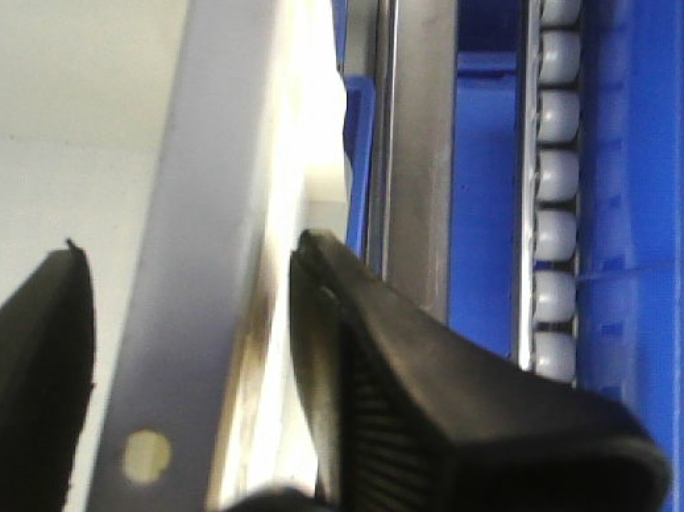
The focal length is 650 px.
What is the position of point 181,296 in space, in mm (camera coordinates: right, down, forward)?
(-23, 6, 92)

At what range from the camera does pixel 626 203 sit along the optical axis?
0.294 m

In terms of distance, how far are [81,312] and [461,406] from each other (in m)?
0.069

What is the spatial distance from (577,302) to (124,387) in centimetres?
31.5

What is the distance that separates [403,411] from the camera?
0.213ft

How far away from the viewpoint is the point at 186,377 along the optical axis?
8.7 centimetres

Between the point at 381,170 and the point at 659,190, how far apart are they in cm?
13.5

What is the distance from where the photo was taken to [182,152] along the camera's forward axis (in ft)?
0.323

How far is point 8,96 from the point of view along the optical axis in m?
0.255

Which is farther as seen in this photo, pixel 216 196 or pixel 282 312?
pixel 282 312

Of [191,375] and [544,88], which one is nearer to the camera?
[191,375]

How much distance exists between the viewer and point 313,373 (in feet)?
0.361

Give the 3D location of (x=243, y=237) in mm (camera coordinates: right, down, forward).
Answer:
(-15, -3, 97)

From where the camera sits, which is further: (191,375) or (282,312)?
(282,312)

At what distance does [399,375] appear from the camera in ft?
0.231

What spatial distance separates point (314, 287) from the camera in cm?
10.7

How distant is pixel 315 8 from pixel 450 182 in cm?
20.9
